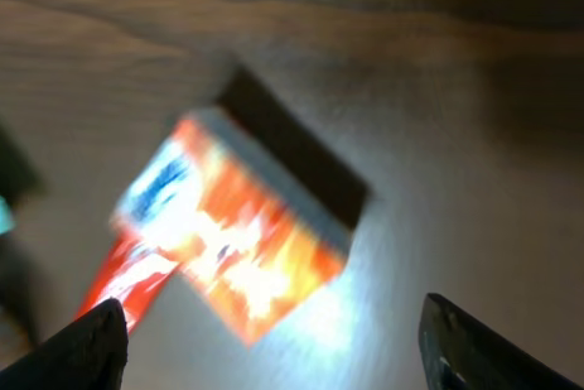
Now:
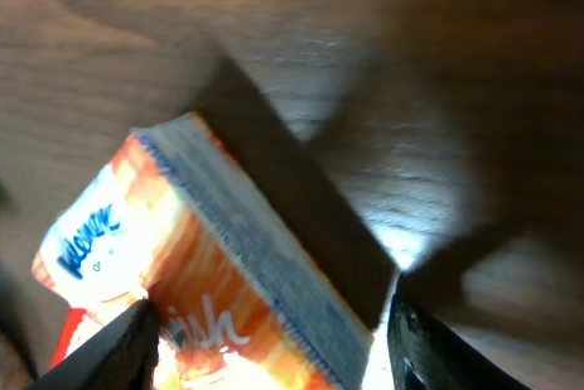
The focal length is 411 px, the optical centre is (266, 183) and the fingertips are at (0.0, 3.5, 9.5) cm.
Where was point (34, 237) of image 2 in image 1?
[65, 215]
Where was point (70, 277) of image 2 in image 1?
[137, 221]
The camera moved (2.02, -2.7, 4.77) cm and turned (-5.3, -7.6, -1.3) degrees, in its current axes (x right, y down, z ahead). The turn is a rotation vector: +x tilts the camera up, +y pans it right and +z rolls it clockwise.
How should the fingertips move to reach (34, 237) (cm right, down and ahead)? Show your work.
Match in image 1: (65, 215)
Lens distortion: small
With the camera's turn undone = (65, 215) rotated by (5.3, 7.6, 1.3) degrees = (129, 172)
Shift in x = 129 - 34 = 95 px
Pixels from centre = 129 - 266 = -137 px
Depth = (focal length * move right - pixels from centre * move ahead) / shift = (411 * 2.02 - (-137) * 4.77) / 95 = (830.22 - (-653.49)) / 95 = 1483.71 / 95 = 15.6 cm
Right of the camera = (x - centre x) * depth / focal length = (34 - 266) * 15.6 / 411 = -8.8 cm
Down from the camera = (y - centre y) * depth / focal length = (237 - 183) * 15.6 / 411 = 2.0 cm
Offset = (right, down, depth) - fingertips = (-8.8, 2.0, 15.6) - (0.0, 3.5, 9.5) = (-8.8, -1.5, 6.1) cm
Between the fingers? no
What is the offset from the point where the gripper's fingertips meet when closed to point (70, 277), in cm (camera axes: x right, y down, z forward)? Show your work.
Match in image 1: (137, 221)
Lens distortion: small
With the camera's turn undone = (137, 221) rotated by (5.3, 7.6, 1.3) degrees = (195, 180)
Shift in x = 195 - 70 = 125 px
Pixels from centre = 195 - 266 = -71 px
Depth = (focal length * move right - pixels from centre * move ahead) / shift = (411 * 2.02 - (-71) * 4.77) / 125 = (830.22 - (-338.67)) / 125 = 1168.89 / 125 = 9.4 cm
Right of the camera = (x - centre x) * depth / focal length = (70 - 266) * 9.4 / 411 = -4.5 cm
Down from the camera = (y - centre y) * depth / focal length = (277 - 183) * 9.4 / 411 = 2.1 cm
Offset = (right, down, depth) - fingertips = (-4.5, 2.1, 9.4) - (0.0, 3.5, 9.5) = (-4.5, -1.4, -0.1) cm
Between the fingers? maybe
